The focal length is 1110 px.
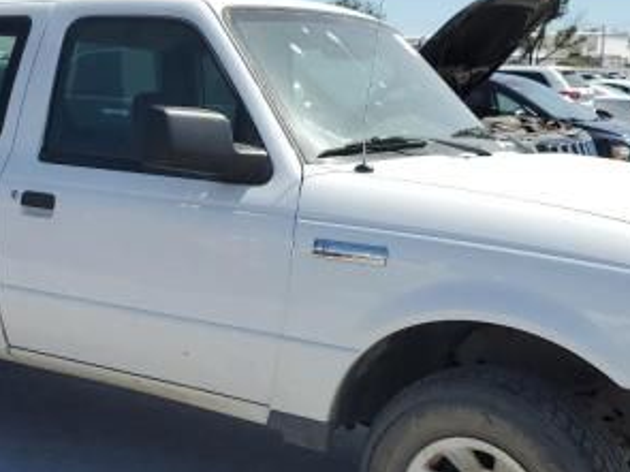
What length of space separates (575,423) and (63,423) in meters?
2.82

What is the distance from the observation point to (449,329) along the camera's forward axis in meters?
3.57

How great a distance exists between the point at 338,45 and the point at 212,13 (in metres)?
0.60

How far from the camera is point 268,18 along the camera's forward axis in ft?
13.8

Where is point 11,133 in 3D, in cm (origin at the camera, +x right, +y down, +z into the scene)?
(-119, -40, 433)

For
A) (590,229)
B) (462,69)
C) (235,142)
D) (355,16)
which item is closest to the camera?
(590,229)

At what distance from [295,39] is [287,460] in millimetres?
1868

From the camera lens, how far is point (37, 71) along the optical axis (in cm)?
434

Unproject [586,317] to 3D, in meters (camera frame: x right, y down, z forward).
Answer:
(0.77, 0.23, 3.15)

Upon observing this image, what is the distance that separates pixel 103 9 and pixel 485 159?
5.12ft

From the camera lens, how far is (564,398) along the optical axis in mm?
3294

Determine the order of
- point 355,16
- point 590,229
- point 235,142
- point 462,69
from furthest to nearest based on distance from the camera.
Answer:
point 462,69 > point 355,16 > point 235,142 > point 590,229

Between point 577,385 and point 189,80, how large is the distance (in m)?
1.74

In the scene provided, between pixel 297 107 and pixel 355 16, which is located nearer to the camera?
pixel 297 107

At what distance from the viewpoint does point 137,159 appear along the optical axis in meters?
4.03

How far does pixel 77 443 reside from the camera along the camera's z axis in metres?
4.96

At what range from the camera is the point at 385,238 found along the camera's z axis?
346 centimetres

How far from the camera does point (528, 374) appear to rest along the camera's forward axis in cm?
340

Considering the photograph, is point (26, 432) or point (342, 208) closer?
point (342, 208)

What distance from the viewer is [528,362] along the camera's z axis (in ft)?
12.0

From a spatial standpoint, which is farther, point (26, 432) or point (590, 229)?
point (26, 432)

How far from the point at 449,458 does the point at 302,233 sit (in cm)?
85

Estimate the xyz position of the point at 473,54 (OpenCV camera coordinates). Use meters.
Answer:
(1.15, -1.32, 8.25)
